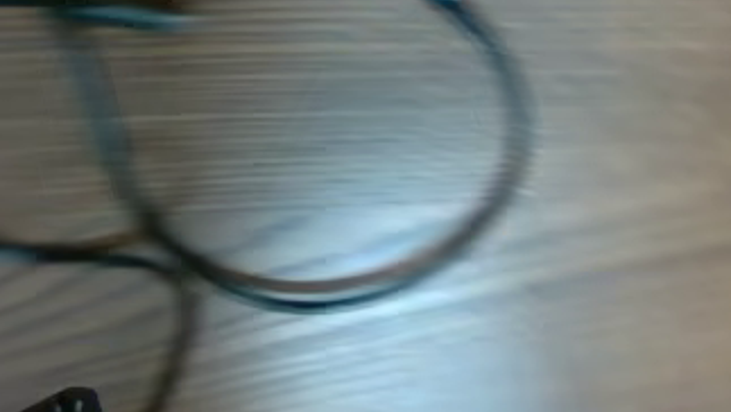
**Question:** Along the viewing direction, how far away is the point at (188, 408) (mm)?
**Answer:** ~315 mm

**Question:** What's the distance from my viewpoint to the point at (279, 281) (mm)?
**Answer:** ~288 mm

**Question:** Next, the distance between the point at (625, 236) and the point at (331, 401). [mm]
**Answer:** ~140 mm

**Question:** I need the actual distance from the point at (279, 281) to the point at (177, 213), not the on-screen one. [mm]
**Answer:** ~45 mm

